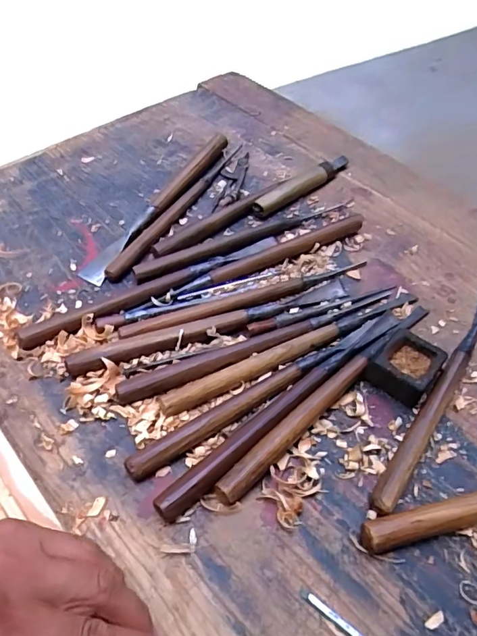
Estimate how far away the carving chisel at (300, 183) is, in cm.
53.7
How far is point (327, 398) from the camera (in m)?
0.377
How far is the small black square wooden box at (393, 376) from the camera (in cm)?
39.2
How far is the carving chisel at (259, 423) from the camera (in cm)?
37.8
